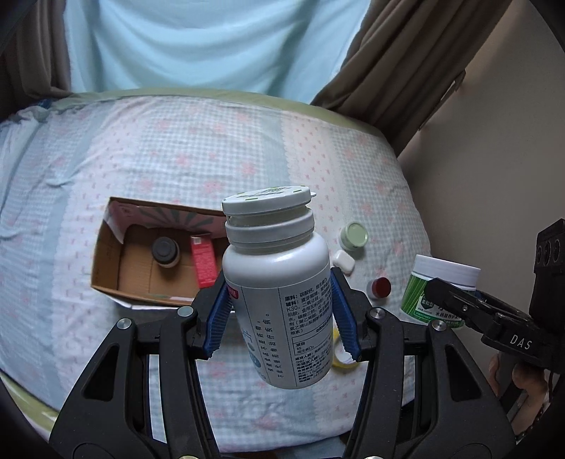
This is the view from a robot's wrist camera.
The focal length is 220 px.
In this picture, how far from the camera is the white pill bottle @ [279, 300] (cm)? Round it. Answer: 8 centimeters.
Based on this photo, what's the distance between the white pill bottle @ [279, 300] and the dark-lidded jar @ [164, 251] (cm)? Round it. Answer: 35 centimeters.
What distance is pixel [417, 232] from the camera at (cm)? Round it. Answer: 65 centimeters.
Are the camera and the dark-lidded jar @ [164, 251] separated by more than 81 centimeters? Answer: No.
